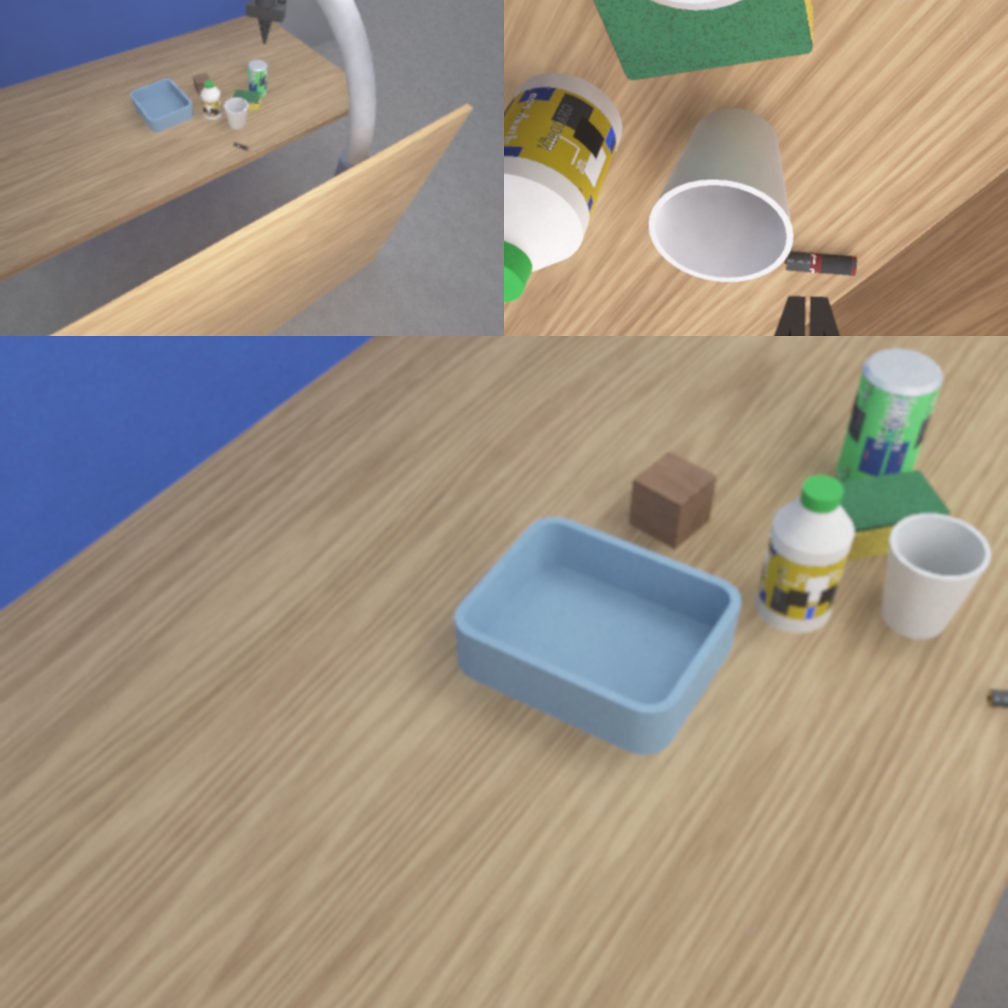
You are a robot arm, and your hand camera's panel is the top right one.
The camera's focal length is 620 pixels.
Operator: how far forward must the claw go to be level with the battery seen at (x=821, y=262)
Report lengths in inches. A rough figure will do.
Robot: roughly 9in
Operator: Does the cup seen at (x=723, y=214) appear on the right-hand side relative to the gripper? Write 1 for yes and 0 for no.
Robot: 0
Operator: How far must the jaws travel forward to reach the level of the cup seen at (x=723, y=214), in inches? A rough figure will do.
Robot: roughly 8in
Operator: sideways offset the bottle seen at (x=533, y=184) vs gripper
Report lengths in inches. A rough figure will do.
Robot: 5in left
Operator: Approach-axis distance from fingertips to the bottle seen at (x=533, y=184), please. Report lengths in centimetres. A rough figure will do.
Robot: roughly 14cm
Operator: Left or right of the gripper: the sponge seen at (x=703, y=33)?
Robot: left
